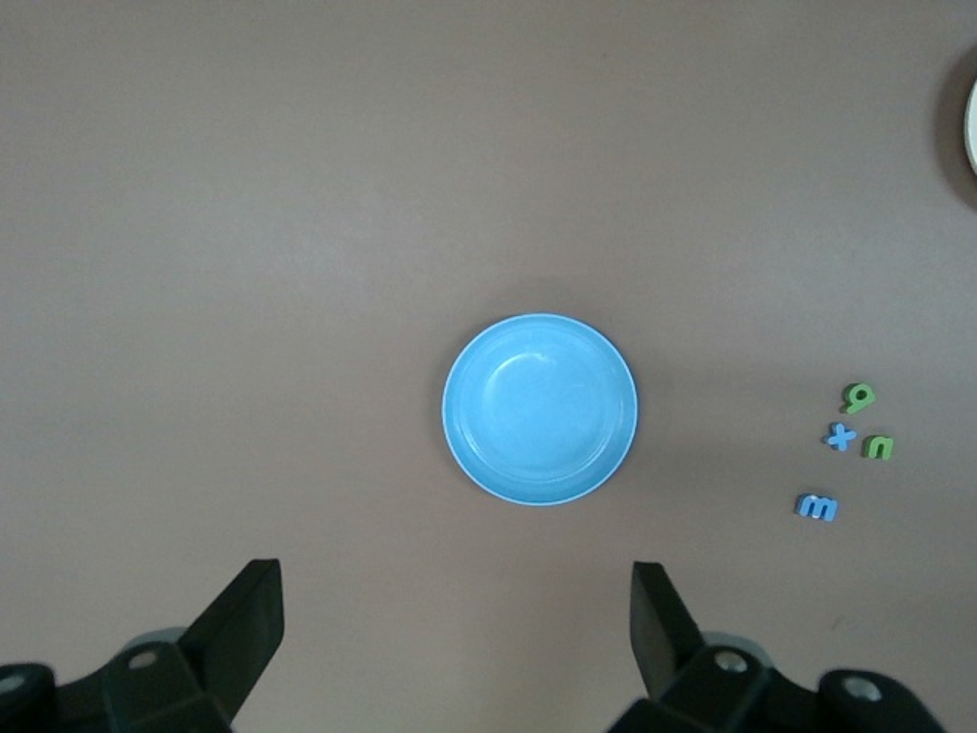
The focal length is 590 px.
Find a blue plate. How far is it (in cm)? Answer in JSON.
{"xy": [541, 397], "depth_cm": 62.6}
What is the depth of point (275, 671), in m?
0.678
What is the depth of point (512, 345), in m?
0.618
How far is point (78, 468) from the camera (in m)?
0.655
